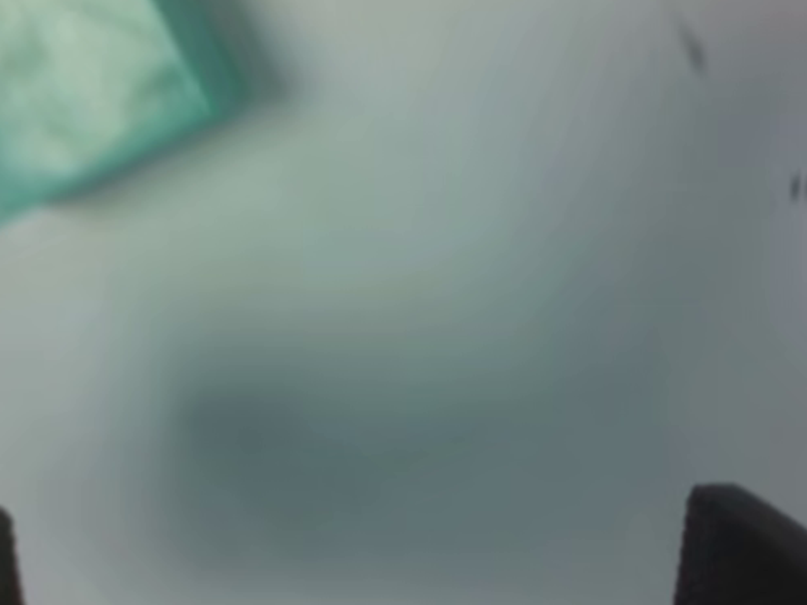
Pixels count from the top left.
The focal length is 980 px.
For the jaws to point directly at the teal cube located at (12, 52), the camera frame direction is up.
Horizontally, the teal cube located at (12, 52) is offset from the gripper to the left.
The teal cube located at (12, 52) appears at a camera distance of 13.0 centimetres.
